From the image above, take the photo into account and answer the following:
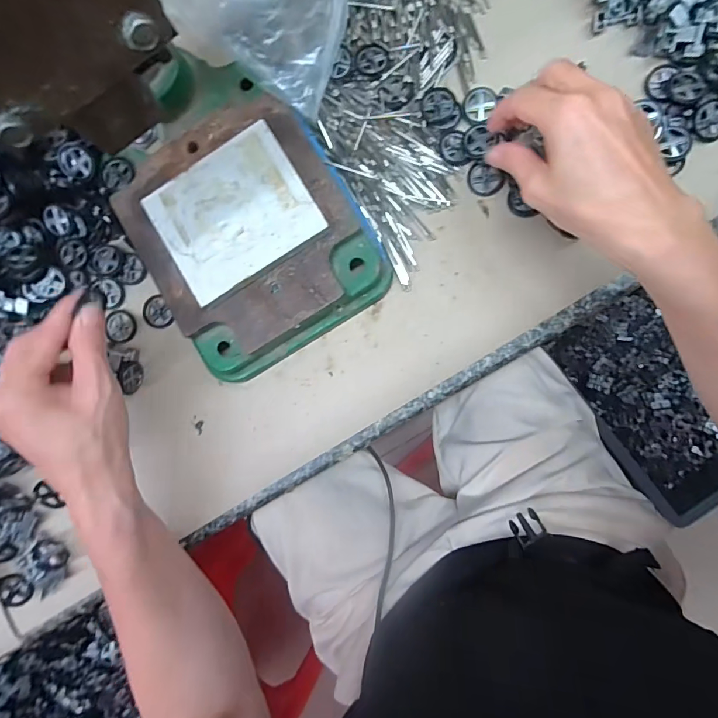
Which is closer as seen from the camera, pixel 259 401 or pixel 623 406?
pixel 259 401

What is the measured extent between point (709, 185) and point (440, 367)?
9.26 inches

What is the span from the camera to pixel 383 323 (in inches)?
13.26

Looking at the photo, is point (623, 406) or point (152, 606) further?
point (623, 406)

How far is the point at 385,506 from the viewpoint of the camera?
0.50 meters

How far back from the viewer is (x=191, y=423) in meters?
0.35

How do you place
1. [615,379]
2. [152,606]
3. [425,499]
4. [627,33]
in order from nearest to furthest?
[152,606], [627,33], [425,499], [615,379]

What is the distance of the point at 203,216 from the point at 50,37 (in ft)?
0.57

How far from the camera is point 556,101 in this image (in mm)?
238

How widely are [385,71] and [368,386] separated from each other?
9.88 inches

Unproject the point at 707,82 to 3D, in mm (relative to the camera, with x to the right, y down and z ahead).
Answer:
(249, -197, 302)

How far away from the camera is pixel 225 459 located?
35.0 cm

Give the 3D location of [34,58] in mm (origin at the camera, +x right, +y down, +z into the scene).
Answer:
(-102, -94, 133)

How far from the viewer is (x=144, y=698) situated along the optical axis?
29.0 centimetres

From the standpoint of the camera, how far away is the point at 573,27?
327 mm

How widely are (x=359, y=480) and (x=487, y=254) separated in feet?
0.98

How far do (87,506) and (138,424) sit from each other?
107mm

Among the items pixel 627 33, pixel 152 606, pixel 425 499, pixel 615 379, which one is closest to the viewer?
pixel 152 606

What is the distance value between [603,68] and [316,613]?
0.56 m

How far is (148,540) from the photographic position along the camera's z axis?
27.9 centimetres

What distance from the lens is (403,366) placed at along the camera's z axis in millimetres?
331

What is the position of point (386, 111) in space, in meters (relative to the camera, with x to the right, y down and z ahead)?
(0.022, -0.197, 0.337)
